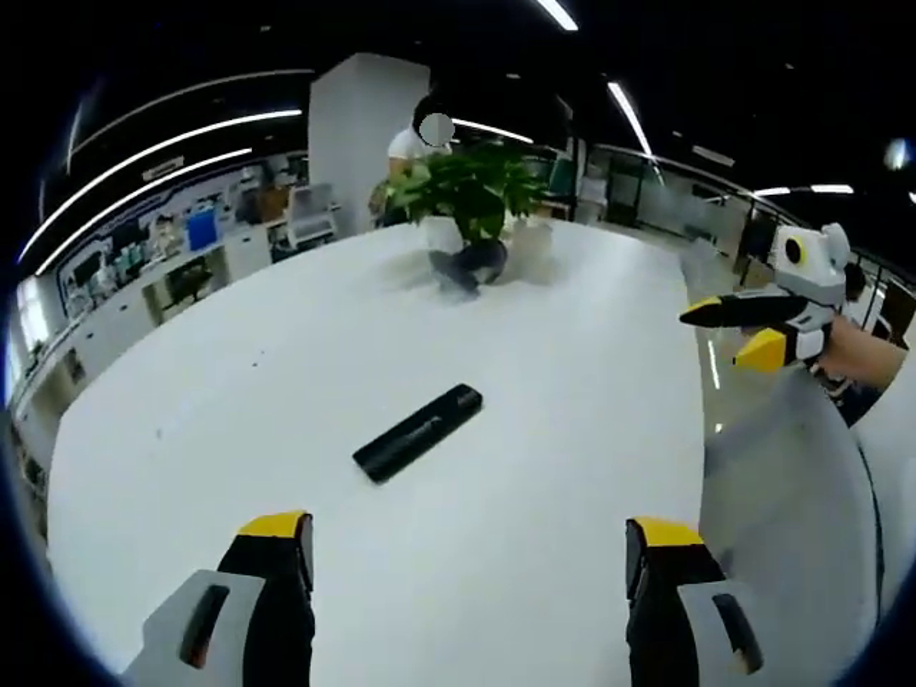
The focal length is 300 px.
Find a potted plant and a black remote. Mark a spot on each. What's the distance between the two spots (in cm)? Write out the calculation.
Potted plant: pixel (460, 196), depth ≈ 55.6 cm
Black remote: pixel (411, 437), depth ≈ 28.4 cm
Gap across the image ≈ 42.3 cm
Depth gap = 55.6 − 28.4 = 27.2 cm
Total distance = √(gap across the image² + depth gap²) = √(42.3² + 27.2²) = 50.3 cm
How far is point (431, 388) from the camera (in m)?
0.359
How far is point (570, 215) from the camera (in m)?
1.635
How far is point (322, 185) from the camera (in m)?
2.027
